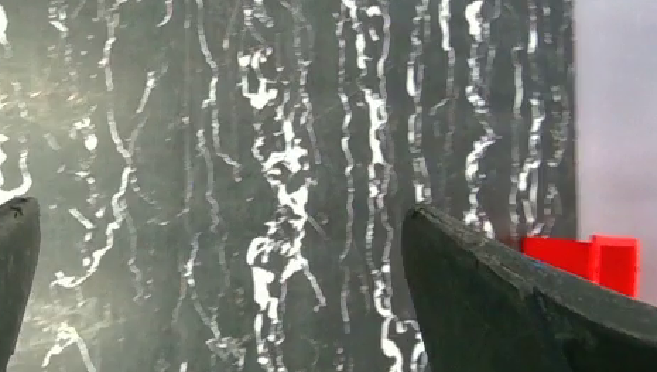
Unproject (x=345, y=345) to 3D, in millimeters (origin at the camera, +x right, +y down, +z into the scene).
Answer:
(11, 128, 513)

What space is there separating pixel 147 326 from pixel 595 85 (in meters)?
0.680

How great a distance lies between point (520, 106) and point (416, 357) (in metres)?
0.309

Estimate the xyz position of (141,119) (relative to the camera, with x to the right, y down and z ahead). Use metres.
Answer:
(-0.116, -0.041, 0.366)

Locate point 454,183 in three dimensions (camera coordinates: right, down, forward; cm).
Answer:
(11.9, -0.4, 62.2)

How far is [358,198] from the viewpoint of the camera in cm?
52.0

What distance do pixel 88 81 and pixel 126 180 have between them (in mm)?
64

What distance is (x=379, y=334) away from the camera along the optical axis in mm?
543

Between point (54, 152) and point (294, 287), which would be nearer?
point (54, 152)

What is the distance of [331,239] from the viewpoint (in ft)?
1.626

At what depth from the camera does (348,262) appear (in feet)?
1.679

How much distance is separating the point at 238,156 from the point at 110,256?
115 mm

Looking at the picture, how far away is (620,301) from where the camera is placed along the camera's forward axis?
0.317ft

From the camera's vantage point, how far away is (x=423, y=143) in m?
0.584

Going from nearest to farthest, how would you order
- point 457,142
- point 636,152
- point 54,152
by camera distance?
1. point 54,152
2. point 457,142
3. point 636,152

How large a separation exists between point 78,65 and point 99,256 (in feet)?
0.371

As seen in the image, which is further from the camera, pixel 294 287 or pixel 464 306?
pixel 294 287

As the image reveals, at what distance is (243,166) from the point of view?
16.85 inches

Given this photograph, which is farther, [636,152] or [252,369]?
[636,152]

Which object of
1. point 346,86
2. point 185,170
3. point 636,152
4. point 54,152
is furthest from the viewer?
point 636,152

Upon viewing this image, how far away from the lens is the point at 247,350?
0.437 meters

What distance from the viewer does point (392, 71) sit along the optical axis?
548 mm

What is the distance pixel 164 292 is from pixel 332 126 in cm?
19.2
